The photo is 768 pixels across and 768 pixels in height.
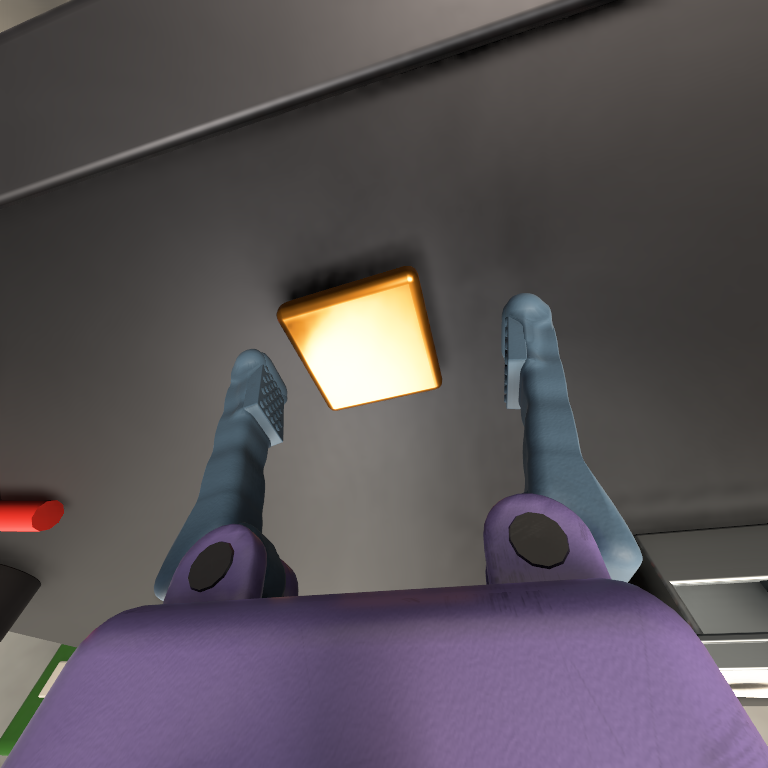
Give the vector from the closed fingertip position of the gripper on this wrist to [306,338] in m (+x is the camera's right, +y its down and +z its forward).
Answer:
(-0.038, -0.007, 0.011)

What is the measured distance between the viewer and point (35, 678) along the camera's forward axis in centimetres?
206.0

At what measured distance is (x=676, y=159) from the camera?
0.364 ft

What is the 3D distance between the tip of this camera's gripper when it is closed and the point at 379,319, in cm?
1.5

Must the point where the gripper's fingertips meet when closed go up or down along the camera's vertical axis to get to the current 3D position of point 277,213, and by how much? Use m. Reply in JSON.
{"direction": "up", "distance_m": 0.056}

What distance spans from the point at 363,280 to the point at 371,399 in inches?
2.63

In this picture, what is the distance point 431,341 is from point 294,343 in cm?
6.8

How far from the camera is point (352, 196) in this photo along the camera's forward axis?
12.0cm

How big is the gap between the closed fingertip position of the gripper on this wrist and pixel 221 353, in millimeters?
98

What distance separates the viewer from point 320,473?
0.243m

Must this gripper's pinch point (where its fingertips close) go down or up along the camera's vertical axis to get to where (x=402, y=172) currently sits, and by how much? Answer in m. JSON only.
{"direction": "up", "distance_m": 0.066}

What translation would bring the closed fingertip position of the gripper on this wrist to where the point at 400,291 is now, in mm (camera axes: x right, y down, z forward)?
(7, -25, -5)

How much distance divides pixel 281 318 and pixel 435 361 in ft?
0.260

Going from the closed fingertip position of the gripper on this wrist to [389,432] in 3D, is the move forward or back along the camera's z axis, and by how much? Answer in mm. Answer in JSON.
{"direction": "forward", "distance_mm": 75}

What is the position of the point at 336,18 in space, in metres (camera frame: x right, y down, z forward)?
(-0.013, -0.103, 0.084)

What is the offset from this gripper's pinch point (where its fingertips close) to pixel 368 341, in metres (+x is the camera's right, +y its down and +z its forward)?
(-0.007, -0.005, 0.012)

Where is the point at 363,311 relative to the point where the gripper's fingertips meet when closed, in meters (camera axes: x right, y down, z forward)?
(-0.009, -0.018, 0.002)

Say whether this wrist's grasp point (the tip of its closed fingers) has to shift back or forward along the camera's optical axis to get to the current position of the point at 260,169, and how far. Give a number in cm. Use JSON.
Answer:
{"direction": "back", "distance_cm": 2.0}

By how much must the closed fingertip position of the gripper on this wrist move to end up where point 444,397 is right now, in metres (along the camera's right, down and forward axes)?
(0.038, 0.024, 0.053)

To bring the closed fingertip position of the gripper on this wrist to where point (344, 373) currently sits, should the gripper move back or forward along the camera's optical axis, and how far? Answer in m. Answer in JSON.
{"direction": "forward", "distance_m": 0.025}
